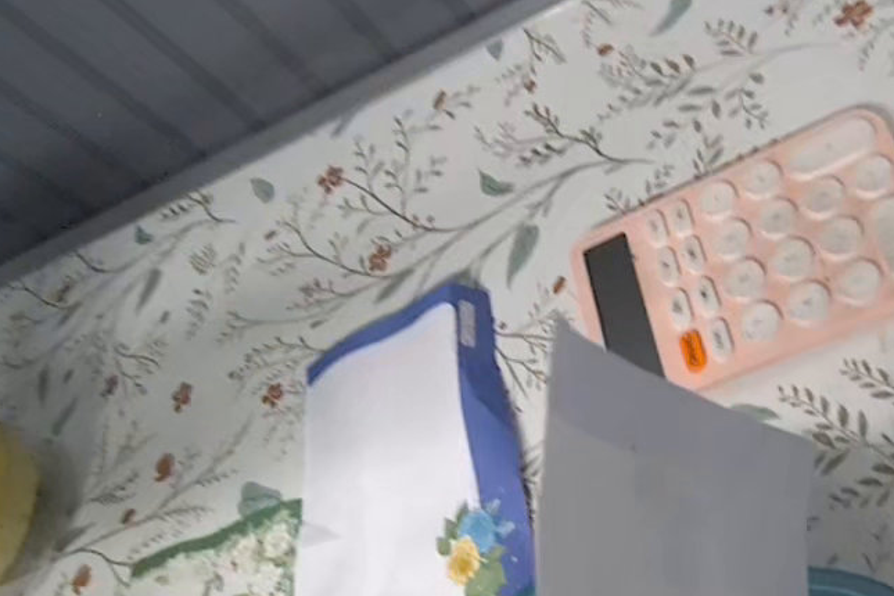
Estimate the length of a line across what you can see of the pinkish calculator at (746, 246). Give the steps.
True span: about 8.4 cm
Edge pixels: (713, 175), (796, 354)
Span in pixels = sqrt((796 - 713)^2 + (354 - 175)^2) = 197 px
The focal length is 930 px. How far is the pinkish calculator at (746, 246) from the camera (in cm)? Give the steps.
Distance = focal length * true span / span in pixels = 930 * 8.4 / 197 = 39.7 cm
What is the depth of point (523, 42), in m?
0.515
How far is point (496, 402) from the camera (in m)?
0.422
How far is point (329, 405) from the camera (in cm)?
47.8
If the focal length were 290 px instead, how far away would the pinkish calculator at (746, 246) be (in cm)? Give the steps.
Distance = focal length * true span / span in pixels = 290 * 8.4 / 197 = 12.4 cm
